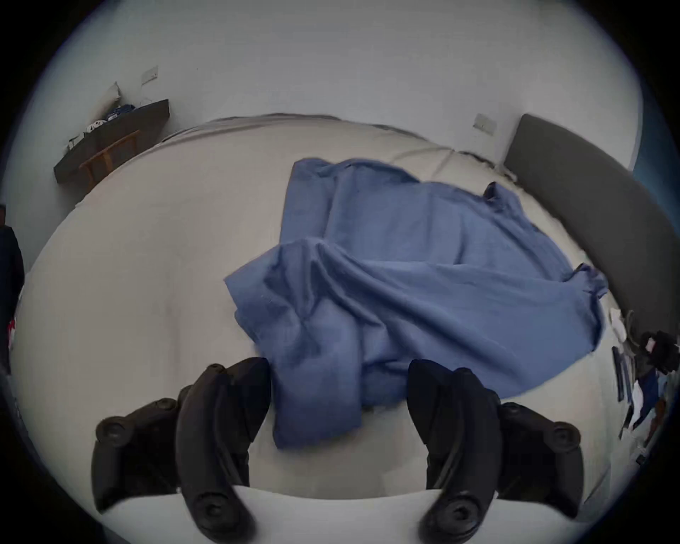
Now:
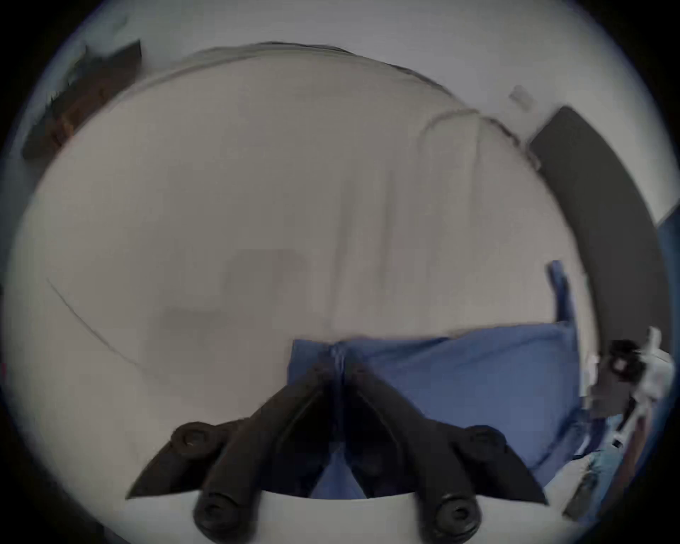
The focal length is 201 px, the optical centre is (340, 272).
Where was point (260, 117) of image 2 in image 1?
[287, 159]
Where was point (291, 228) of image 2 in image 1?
[315, 200]
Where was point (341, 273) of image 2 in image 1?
[345, 215]
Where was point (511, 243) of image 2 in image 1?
[476, 214]
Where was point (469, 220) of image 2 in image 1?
[432, 200]
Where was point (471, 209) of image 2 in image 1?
[434, 195]
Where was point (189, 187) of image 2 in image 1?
[251, 187]
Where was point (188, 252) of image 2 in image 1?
[254, 209]
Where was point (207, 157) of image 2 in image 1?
[259, 176]
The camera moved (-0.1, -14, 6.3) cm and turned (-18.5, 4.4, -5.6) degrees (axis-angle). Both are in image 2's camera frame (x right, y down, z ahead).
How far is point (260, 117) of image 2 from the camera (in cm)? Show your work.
Same point in image 1: (287, 159)
Lens distortion: too large to triangulate
Depth ≈ 18.8 cm
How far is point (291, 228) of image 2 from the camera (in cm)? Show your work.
Same point in image 1: (315, 200)
Lens distortion: small
Without the rotation = (315, 200) rotated by (18.5, -4.4, 5.6) degrees = (305, 109)
Disparity in y = 109 - 228 = -119 px
Pixels from centre = 109 - 272 = -163 px
Depth = (focal length · move down - pixels from centre · move ahead) / disparity = (201 · (-14) - (-163) · 6.3) / (-119) = (-2814 - (-1026.9)) / (-119) = -1787.1 / (-119) = 15.0 cm
